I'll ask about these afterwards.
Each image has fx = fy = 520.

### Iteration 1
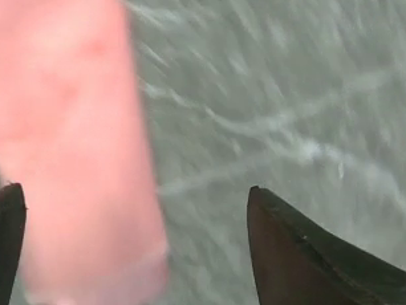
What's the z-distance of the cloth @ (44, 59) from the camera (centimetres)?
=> around 24.2 cm
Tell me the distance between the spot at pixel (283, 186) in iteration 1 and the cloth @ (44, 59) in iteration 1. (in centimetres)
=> around 17.8 cm
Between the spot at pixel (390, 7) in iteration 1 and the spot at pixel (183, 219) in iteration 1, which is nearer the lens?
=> the spot at pixel (183, 219) in iteration 1

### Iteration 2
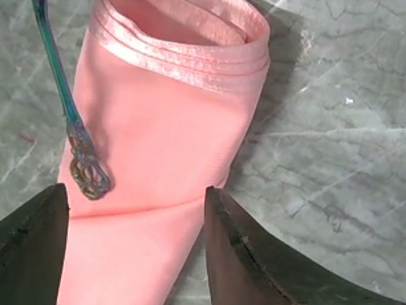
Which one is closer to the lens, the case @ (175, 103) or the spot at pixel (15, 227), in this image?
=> the spot at pixel (15, 227)
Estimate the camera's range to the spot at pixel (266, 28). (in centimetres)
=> around 20.8 cm
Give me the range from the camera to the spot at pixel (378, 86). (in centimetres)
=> around 21.2 cm

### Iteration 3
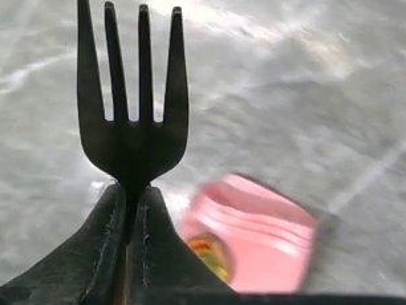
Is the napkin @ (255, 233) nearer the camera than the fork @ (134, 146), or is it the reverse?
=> the fork

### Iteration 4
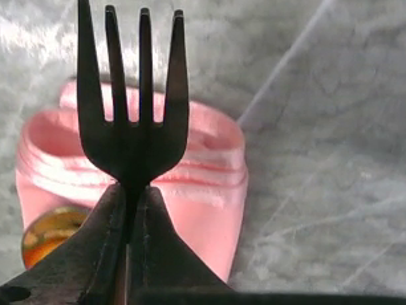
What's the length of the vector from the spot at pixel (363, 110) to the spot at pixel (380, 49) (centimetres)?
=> around 2.2 cm
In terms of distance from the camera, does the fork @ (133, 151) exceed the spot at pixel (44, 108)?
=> no
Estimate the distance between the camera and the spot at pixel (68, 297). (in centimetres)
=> around 7.3 cm
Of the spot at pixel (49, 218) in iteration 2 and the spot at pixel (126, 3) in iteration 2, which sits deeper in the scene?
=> the spot at pixel (126, 3) in iteration 2
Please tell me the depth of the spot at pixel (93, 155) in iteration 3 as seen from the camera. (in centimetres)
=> around 13.2 cm
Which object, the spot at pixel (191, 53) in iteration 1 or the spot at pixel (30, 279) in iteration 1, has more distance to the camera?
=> the spot at pixel (191, 53) in iteration 1
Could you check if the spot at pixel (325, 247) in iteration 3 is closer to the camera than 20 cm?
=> no
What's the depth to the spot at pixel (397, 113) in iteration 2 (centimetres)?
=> around 21.3 cm
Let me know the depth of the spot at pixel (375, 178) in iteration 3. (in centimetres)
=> around 33.5 cm
